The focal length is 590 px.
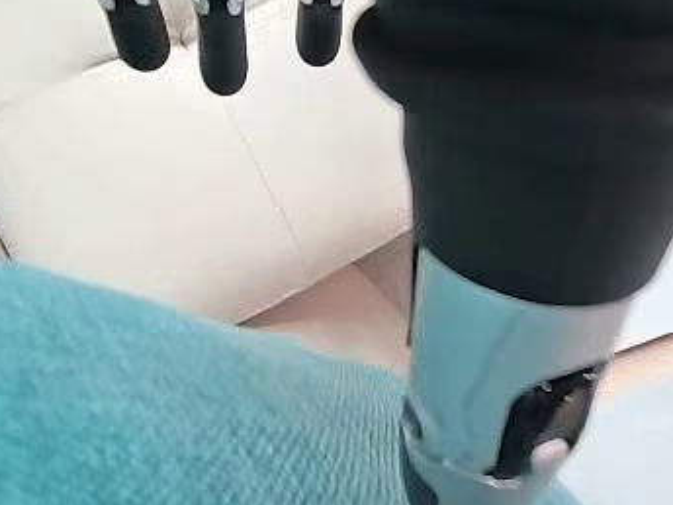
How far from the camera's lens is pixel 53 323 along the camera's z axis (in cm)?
7.8

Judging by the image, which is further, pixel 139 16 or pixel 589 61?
pixel 139 16

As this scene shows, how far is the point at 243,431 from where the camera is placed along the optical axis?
0.085 m

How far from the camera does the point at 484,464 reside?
7.8 centimetres

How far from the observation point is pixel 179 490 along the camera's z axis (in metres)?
0.073

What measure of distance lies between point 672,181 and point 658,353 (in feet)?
2.131

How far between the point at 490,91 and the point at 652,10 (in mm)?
14

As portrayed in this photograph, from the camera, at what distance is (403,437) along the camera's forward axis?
85 millimetres

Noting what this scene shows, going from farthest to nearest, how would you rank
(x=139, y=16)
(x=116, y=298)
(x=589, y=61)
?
(x=139, y=16) > (x=116, y=298) > (x=589, y=61)

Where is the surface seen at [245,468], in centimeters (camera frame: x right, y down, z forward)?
(-1.2, 2.8, 8.1)

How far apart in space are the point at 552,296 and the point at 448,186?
0.016 m

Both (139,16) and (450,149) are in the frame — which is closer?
(450,149)

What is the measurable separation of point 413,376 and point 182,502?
32 millimetres

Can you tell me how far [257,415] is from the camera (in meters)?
0.089

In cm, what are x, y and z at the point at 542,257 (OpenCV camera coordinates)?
(2.0, 0.0, 6.0)

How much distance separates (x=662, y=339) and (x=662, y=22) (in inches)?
25.88

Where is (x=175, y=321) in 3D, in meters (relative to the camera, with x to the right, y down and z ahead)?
(-0.026, 0.011, 0.094)

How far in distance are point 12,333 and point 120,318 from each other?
16 mm

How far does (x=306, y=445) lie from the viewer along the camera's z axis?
0.091 m

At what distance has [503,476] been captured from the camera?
7.8 centimetres

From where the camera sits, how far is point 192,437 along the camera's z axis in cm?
7.9

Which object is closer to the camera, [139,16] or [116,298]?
[116,298]

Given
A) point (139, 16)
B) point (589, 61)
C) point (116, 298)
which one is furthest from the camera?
point (139, 16)
